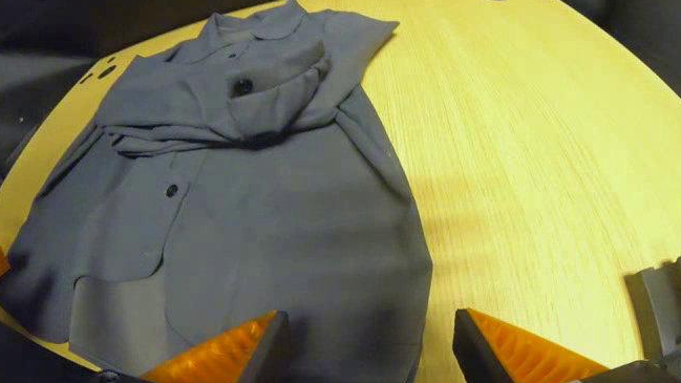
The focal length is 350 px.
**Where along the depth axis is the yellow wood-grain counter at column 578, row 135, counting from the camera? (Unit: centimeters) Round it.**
It's 24 cm away.

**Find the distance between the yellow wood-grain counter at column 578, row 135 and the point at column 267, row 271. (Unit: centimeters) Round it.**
Roughly 29 cm in a straight line.

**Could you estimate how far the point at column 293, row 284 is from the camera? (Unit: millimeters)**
About 214 mm from the camera.

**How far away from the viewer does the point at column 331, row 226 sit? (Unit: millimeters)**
It's roughly 237 mm from the lens.

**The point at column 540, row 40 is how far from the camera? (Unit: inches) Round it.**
Roughly 14 in from the viewpoint.

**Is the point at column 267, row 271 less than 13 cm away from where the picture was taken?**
No

